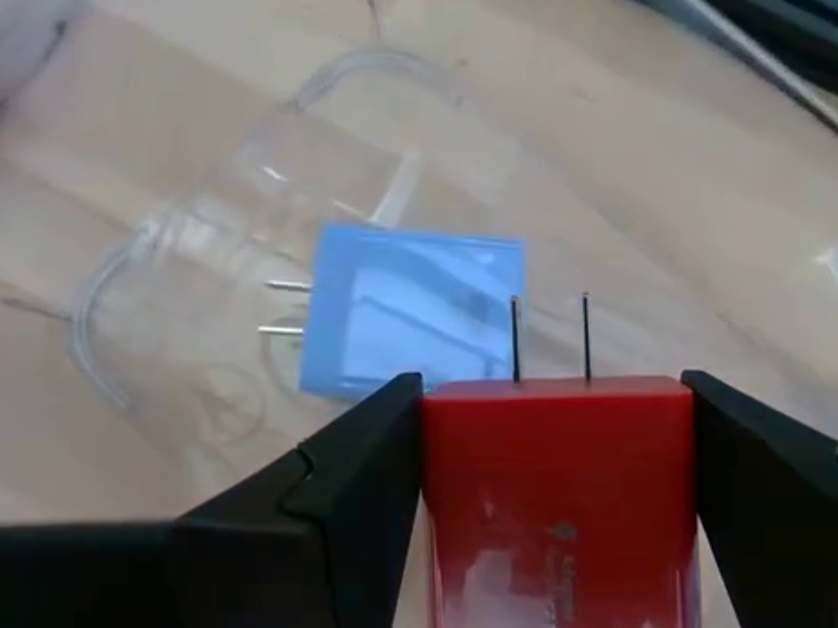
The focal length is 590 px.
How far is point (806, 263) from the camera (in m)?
0.20
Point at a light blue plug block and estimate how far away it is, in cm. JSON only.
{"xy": [415, 290], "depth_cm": 15.5}
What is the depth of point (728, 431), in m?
0.08
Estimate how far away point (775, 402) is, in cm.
19.1
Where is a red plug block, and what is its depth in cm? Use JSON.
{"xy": [560, 455], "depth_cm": 9.2}
